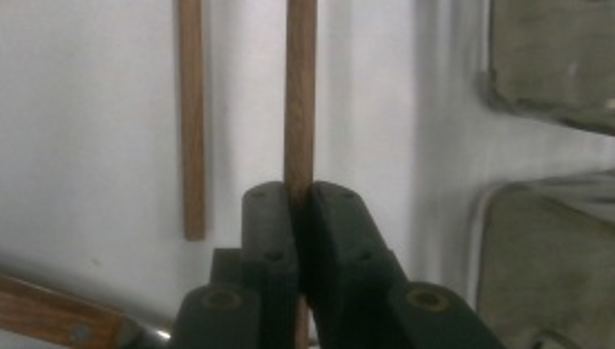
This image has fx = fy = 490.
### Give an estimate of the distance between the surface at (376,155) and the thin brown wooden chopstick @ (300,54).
3 inches

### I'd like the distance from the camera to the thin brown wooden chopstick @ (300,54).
3 inches

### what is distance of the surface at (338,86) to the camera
6 inches

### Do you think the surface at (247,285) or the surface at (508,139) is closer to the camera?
the surface at (247,285)

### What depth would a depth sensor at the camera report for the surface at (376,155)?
6 inches

